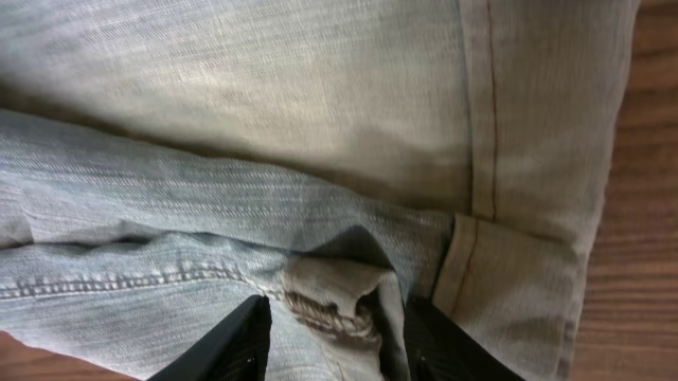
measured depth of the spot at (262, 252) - 12.5 cm
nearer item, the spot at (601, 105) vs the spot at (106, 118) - the spot at (601, 105)
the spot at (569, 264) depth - 9.7 cm
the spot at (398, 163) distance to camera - 10.5 cm
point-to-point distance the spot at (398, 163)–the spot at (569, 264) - 5.6 cm
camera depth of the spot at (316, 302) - 11.2 cm
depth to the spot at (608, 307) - 11.0 cm
